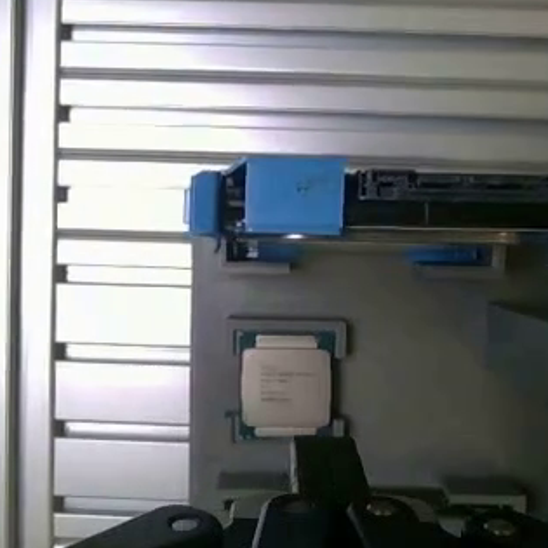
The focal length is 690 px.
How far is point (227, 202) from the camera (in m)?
0.186
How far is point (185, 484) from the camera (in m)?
0.346
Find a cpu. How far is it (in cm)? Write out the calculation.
Location: (284, 387)
Endpoints: (286, 336), (286, 435)
Apparent size = 435 − 336 = 99 px
Real size ≈ 4.7 cm
Depth = focal length × real size ÷ apparent size = 690 × 4.7 ÷ 99 = 32.8 cm
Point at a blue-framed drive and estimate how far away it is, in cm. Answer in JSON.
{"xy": [406, 200], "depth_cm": 18.5}
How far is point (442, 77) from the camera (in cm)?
33.6
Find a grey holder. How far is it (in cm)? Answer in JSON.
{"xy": [425, 364], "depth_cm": 33.5}
